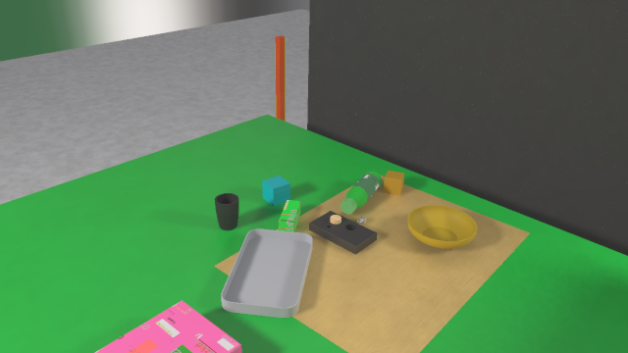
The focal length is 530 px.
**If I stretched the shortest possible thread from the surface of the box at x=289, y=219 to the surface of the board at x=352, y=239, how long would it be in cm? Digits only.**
2.6

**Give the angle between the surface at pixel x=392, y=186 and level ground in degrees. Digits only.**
90

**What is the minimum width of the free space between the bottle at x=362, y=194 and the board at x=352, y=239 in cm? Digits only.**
2.2

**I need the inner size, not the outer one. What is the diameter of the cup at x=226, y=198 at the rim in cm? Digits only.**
3.8

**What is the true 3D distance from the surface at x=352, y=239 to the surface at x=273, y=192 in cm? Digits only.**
21.0

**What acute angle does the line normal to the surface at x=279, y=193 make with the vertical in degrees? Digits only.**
90

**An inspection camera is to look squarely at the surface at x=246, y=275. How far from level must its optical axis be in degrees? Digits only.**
90

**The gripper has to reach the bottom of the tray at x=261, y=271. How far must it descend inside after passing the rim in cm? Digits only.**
1.7

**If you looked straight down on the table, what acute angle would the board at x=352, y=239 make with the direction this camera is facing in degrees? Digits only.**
49

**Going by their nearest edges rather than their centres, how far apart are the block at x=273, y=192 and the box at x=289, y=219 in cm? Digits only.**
3.5

